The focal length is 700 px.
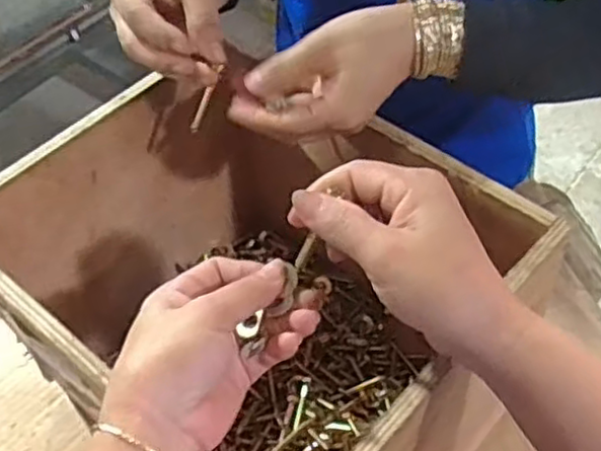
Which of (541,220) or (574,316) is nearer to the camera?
(541,220)

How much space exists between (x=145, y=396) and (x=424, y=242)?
0.463 feet

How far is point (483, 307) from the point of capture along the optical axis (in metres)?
0.307

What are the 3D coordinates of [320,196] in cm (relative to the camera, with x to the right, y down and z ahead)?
(1.0, -1.4, 34.2)

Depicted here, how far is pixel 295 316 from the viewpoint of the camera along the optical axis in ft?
1.176

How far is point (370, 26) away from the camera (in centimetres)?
44.1

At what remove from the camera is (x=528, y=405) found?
0.316 metres

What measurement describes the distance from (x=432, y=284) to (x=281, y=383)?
288mm

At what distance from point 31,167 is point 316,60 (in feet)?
0.700

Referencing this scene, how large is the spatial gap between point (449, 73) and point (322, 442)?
28.2 centimetres

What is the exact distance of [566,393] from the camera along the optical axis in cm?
30.4

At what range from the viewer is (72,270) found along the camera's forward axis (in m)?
0.578

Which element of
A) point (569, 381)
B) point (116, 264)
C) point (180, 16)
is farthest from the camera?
point (116, 264)

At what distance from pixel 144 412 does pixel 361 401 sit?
0.946 ft

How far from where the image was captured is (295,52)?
0.460 m

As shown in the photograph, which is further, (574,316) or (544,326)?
(574,316)

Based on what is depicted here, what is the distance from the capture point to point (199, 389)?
0.319m

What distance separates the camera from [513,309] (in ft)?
1.026

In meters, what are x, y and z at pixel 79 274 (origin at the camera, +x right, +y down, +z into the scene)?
(-0.178, 0.040, 0.586)

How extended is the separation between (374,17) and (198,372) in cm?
24.6

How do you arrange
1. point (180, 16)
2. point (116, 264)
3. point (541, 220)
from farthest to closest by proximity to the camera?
point (116, 264) > point (180, 16) > point (541, 220)

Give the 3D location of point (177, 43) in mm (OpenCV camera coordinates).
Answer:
(-78, -116, 470)

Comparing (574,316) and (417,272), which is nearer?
(417,272)
